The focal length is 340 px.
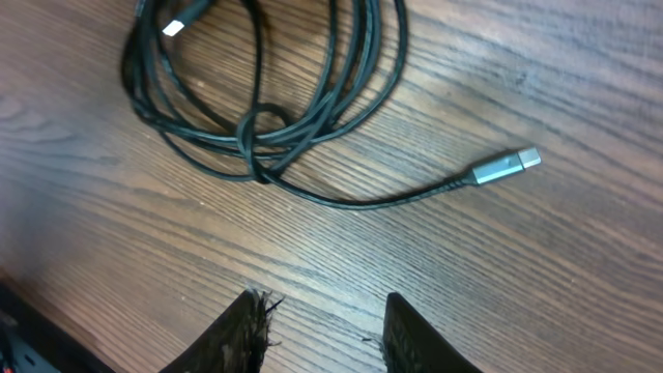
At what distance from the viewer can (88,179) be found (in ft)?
0.904

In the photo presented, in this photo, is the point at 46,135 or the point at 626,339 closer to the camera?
the point at 626,339

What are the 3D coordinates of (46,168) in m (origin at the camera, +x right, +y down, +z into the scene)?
(-0.250, -0.015, 0.294)

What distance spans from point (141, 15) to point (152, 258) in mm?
177

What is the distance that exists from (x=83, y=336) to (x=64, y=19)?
0.934ft

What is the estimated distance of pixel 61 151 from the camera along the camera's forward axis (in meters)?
0.282

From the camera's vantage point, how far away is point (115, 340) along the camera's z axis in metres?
0.306

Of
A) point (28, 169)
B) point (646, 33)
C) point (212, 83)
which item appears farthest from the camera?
point (28, 169)

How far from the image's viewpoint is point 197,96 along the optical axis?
21.9 cm

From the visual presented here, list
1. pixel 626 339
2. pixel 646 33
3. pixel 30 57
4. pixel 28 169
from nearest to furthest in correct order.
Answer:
pixel 646 33 < pixel 626 339 < pixel 30 57 < pixel 28 169

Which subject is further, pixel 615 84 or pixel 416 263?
pixel 416 263

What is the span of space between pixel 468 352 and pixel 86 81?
32.2 cm

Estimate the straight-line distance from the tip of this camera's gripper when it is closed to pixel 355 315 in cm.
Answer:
12.2

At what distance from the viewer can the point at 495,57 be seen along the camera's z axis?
0.154m

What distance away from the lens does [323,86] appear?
0.182m

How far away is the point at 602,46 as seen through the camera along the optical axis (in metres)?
0.139

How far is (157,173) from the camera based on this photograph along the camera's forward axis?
24.5cm

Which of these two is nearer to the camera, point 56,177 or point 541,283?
point 541,283

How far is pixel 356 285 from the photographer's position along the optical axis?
0.203 metres

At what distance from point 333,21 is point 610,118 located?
0.445 ft

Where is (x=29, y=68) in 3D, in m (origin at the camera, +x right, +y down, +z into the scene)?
(-0.248, -0.096, 0.276)

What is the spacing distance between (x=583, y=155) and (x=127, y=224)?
11.94 inches

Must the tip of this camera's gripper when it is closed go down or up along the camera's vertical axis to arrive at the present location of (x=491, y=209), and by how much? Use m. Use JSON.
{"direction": "up", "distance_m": 0.023}

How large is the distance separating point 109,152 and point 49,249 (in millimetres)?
140

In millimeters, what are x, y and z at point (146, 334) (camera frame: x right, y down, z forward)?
(-157, 128, 287)

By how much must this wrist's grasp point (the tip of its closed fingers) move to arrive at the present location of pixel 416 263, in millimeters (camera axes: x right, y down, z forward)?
(49, 9, 92)

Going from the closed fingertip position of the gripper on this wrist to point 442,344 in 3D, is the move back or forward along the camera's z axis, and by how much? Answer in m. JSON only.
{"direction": "back", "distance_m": 0.030}
